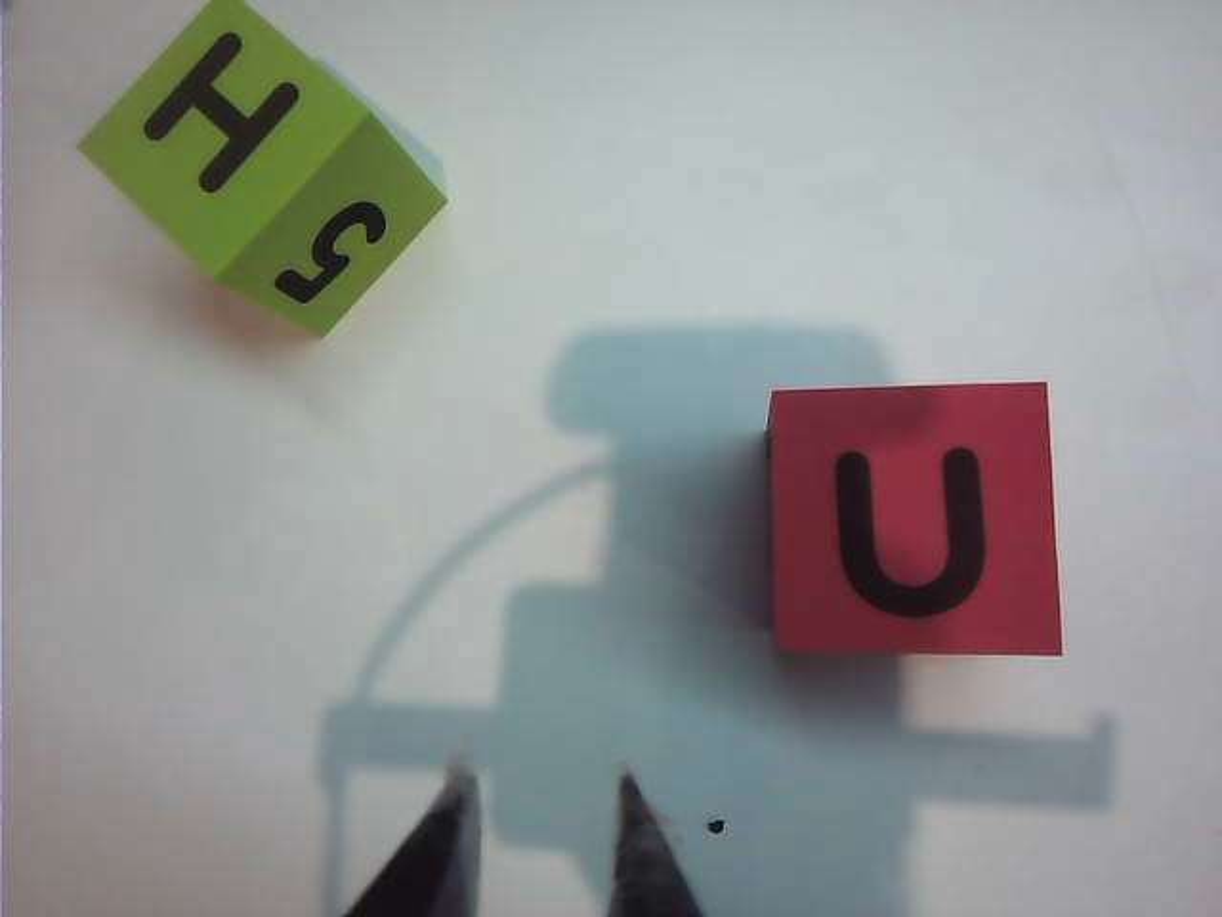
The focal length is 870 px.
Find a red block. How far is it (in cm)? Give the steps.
Location: (913, 535)
Opposite edges: (771, 525), (1052, 518)
Size in the image = sqrt((1052 - 771)^2 + (525 - 518)^2) = 281 px
Actual size ≈ 5.1 cm
Distance from the camera = focal length * actual size / size in the image = 870 * 5.1 / 281 = 15.8 cm
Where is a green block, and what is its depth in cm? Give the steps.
Location: (239, 144)
Opposite edges: (189, 252), (341, 87)
Size in the image = sqrt((341 - 189)^2 + (252 - 87)^2) = 224 px
Actual size ≈ 5.0 cm
Distance from the camera = focal length * actual size / size in the image = 870 * 5.0 / 224 = 19.4 cm
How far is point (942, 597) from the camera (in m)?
0.16
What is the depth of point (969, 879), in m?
0.20
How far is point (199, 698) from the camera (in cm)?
23.1
